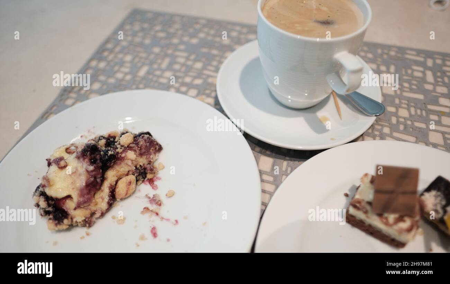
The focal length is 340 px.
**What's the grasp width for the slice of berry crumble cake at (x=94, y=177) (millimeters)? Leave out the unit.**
54

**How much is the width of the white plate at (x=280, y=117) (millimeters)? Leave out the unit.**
135

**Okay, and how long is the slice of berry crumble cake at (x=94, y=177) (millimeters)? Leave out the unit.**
101

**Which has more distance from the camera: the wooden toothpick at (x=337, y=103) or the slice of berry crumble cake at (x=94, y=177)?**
wooden toothpick

